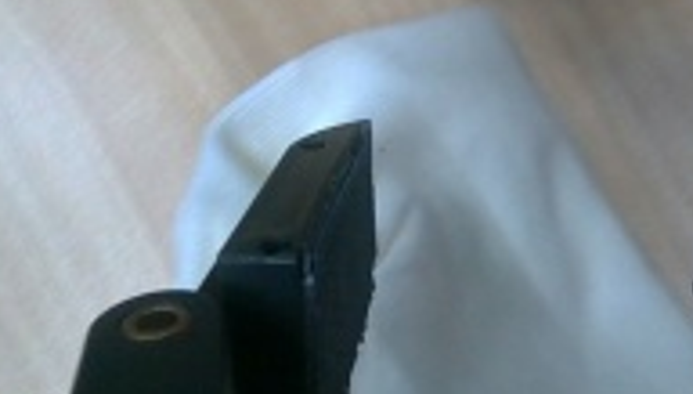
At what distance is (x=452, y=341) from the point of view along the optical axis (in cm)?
14.3

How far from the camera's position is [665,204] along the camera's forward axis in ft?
0.508

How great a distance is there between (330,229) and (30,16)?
11.3 centimetres

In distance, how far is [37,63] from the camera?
0.546 ft

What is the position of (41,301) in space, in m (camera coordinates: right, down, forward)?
(-0.057, 0.020, 0.161)

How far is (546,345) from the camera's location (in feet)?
0.471

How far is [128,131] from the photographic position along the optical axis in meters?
0.164

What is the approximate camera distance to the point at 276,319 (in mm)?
75

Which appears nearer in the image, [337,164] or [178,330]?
[178,330]

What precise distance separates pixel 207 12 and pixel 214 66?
0.012m

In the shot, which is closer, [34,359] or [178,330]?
[178,330]

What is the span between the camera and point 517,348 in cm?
14.4

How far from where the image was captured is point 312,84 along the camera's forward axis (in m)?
0.143

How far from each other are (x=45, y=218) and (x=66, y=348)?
25 millimetres

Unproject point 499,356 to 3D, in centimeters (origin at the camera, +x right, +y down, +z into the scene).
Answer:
(2.9, 2.9, 14.4)

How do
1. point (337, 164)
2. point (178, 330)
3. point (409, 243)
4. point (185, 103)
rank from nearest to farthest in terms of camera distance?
point (178, 330), point (337, 164), point (409, 243), point (185, 103)

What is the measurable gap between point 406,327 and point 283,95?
0.154ft

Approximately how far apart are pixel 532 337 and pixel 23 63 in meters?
0.114

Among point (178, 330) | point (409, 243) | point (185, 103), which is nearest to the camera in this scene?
point (178, 330)

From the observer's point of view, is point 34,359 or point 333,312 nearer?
point 333,312

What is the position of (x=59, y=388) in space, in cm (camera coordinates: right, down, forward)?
(-5.3, 3.6, 15.9)

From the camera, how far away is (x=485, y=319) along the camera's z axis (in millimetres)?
145
